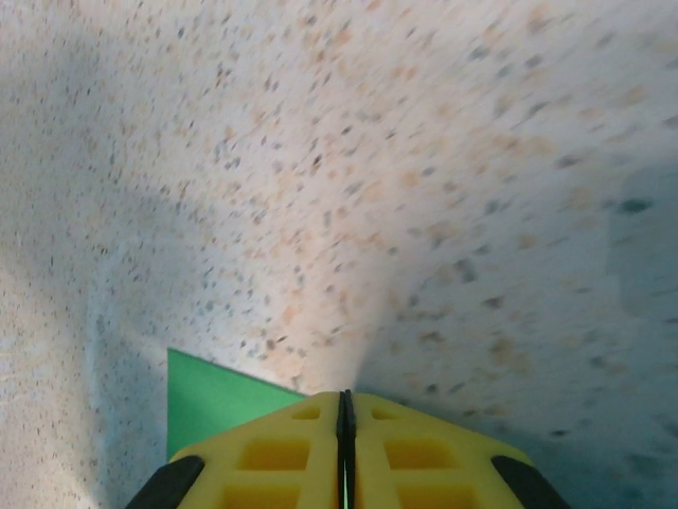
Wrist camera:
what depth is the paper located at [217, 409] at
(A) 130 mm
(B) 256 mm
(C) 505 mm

(A)

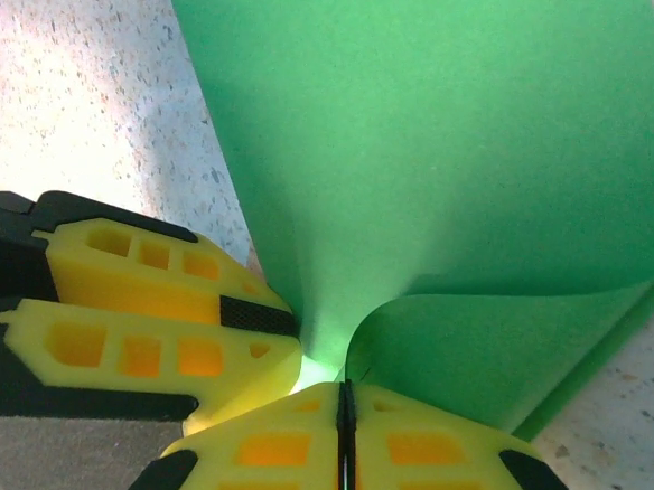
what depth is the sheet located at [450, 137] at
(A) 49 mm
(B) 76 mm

(B)

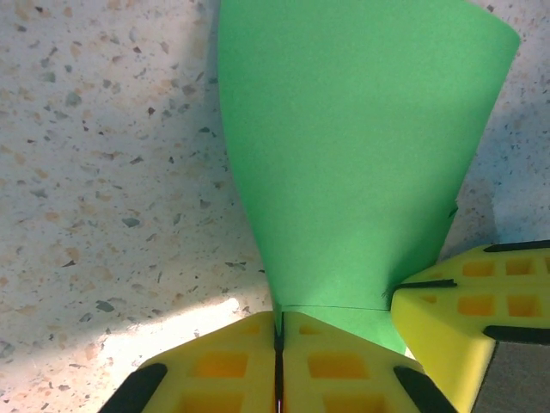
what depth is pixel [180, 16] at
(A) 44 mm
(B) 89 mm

(B)

